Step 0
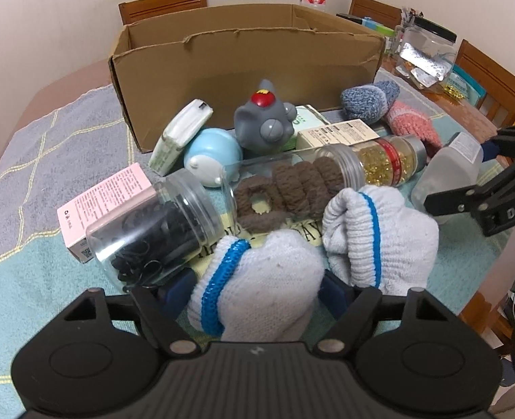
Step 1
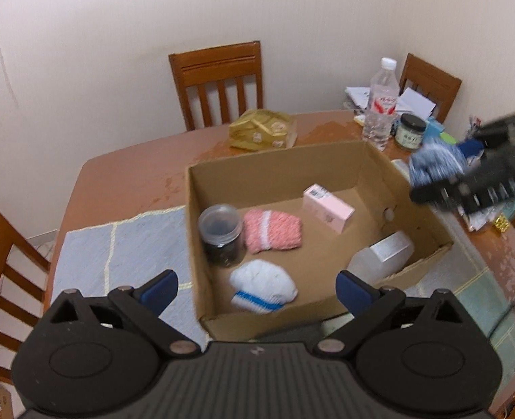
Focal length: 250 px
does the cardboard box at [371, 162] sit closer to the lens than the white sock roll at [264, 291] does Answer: no
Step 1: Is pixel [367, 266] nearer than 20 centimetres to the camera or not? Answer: no
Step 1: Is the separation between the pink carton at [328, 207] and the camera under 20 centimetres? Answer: no
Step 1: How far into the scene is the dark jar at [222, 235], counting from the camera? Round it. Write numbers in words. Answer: twenty-eight centimetres
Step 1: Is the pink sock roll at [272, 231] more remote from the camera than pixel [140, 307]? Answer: yes
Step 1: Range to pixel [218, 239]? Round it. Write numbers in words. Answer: twenty-eight centimetres
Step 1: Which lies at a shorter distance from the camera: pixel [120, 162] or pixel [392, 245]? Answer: pixel [392, 245]
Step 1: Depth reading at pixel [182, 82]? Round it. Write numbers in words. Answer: eighty-six centimetres
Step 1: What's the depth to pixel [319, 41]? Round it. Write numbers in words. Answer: ninety-three centimetres
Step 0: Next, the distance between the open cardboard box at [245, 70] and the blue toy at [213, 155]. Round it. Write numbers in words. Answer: nine centimetres
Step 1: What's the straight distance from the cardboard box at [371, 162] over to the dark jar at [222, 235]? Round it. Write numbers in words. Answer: twenty-five centimetres
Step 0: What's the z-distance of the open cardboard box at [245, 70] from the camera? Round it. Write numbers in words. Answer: twenty centimetres
